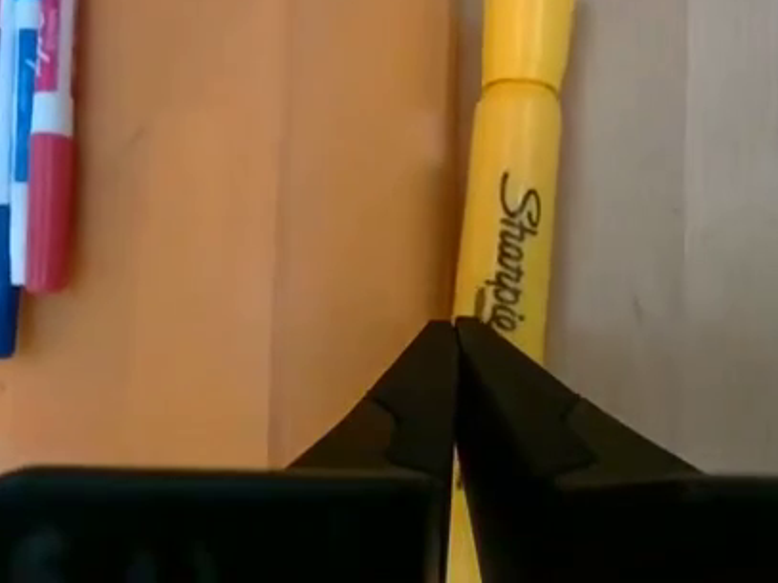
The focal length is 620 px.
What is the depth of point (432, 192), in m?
0.137
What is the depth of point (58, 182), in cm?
18.5
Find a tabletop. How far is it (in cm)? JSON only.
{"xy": [773, 182], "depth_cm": 10.8}
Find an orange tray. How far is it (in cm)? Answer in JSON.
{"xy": [259, 125], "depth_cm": 16.1}
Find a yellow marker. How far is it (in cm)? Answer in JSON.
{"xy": [509, 259], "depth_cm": 11.7}
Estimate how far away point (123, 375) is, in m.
0.172
